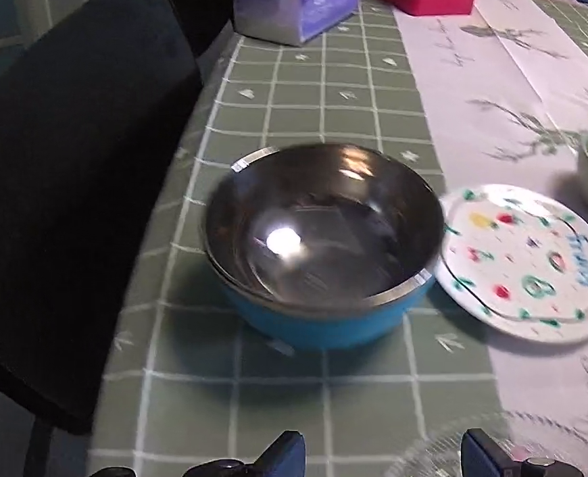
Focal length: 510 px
(1) depth from camera for the point at 522,111
Give it in millimeters. Leave out the unit.
Solution: 499
(2) Which has the lower depth value, the point at 227,64 or the point at 347,468?
Solution: point at 347,468
(3) From this vantage point, how far off is the point at 292,382 in millimeters? Leave out the unit.
Solution: 280
